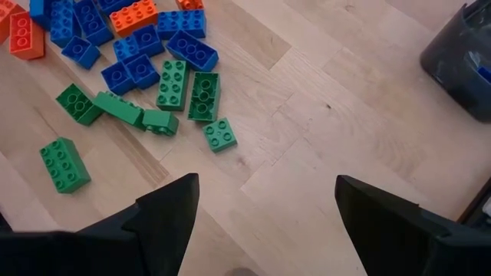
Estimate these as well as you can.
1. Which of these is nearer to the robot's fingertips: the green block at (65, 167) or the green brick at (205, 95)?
green brick
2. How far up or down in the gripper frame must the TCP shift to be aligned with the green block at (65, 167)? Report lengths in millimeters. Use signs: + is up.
-81
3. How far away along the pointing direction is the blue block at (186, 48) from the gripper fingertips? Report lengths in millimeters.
252
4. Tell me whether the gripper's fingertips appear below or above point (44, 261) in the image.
above
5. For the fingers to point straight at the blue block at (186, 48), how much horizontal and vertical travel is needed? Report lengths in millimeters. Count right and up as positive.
[-91, +54]
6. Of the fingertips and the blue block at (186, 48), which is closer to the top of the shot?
the blue block at (186, 48)
